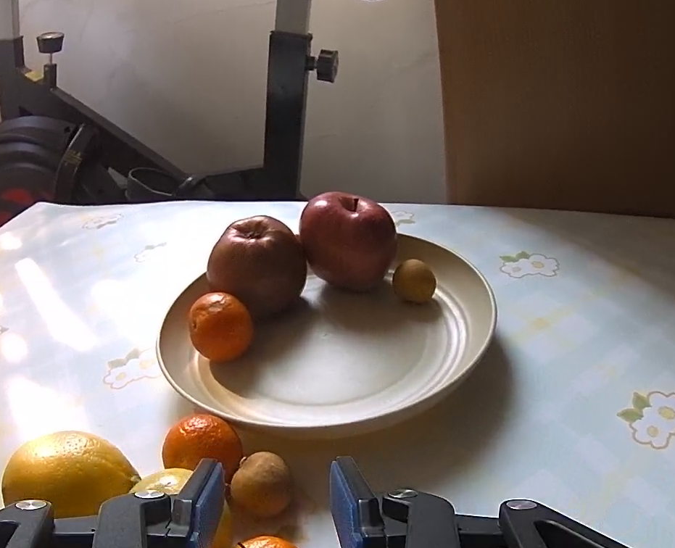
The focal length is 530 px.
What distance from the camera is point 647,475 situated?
21.4 cm

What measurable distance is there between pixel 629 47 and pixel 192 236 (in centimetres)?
43.9

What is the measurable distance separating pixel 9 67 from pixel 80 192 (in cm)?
31.2

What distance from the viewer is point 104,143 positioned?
943 millimetres

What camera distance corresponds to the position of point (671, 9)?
376mm

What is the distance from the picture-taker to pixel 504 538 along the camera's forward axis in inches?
3.20

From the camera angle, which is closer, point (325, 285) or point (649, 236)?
point (325, 285)

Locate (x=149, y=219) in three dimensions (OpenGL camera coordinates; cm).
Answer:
(-19.3, 6.0, -53.9)

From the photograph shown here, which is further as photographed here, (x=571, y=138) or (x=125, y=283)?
(x=571, y=138)

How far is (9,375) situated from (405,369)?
272mm

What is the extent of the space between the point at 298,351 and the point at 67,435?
147 mm

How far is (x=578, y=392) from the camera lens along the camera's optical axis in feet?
0.876

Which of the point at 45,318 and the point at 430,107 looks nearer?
the point at 45,318

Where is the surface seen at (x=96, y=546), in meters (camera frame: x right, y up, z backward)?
(-0.037, -0.042, -0.071)

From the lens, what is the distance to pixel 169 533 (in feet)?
0.295

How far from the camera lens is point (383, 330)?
1.070 feet

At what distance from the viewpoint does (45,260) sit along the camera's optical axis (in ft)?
1.603
